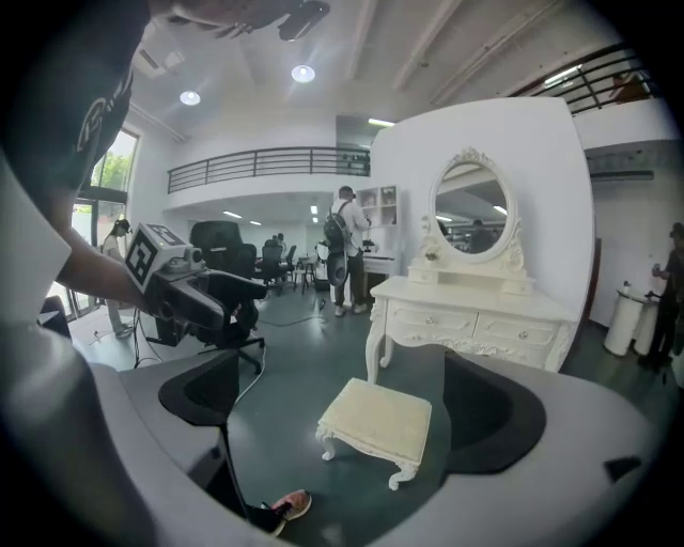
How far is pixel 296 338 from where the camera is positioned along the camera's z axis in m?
1.692

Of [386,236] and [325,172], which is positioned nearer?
[386,236]

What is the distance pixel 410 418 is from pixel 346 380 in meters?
0.777

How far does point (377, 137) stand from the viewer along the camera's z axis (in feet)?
10.370

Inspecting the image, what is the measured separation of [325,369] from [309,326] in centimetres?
78.2

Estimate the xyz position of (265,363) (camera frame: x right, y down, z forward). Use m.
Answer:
(-0.673, 0.791, 1.246)

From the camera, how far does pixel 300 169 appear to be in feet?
12.214

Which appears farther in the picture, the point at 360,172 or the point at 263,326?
the point at 360,172

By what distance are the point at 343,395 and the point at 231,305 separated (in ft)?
1.870

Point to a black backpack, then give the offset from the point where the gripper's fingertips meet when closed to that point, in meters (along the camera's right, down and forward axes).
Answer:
(336, 227), offset (-0.064, -0.629, 1.824)

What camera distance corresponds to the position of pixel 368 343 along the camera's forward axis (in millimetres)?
862

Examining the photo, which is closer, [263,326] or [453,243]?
[453,243]

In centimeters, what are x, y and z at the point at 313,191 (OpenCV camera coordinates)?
(-71.2, -207.9, 379.3)

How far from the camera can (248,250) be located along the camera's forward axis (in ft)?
3.305

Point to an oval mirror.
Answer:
(471,209)

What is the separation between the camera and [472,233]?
84.8cm

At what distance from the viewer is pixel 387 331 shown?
31.83 inches

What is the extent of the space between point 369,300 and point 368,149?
435.9cm

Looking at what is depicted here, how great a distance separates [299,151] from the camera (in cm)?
362.2
